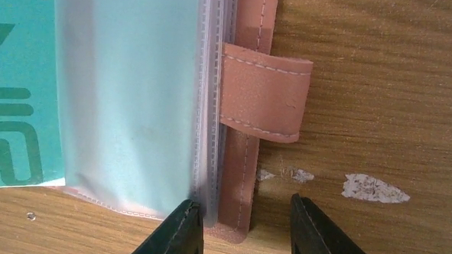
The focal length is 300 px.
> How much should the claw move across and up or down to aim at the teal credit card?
left 0.073 meters and up 0.013 meters
